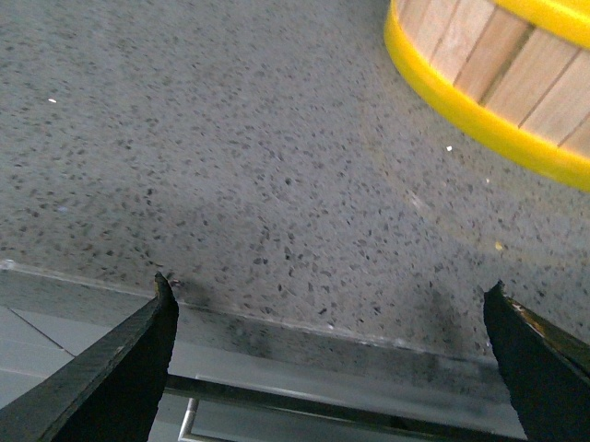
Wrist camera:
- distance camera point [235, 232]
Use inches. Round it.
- That's 5 in.
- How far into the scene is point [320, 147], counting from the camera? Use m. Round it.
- The camera is 0.16 m from point [320, 147].
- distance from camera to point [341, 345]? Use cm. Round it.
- Estimated at 11 cm.
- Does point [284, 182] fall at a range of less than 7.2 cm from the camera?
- No.
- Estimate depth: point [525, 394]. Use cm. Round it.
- 9 cm.
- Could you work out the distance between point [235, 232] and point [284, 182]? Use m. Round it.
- I'd say 0.03 m.
